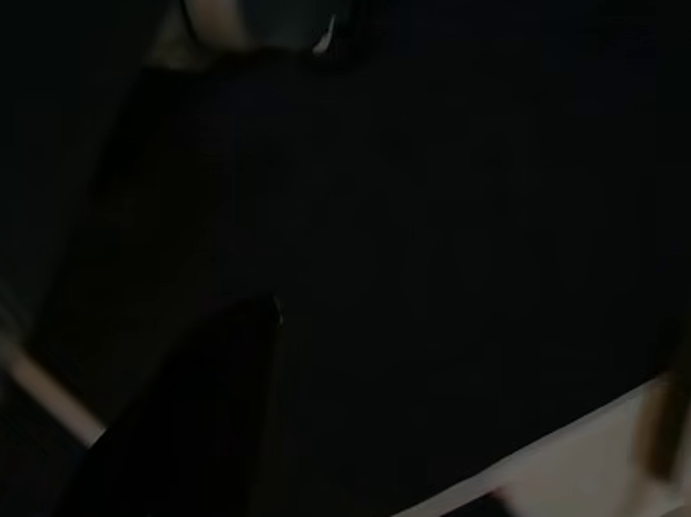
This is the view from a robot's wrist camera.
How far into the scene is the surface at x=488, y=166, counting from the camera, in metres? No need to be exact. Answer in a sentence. The surface at x=488, y=166 sits 0.60 metres from the camera.
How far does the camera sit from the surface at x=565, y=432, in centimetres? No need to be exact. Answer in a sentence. The range from the camera to the surface at x=565, y=432 is 73 centimetres.
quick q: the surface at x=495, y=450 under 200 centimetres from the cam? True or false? True.
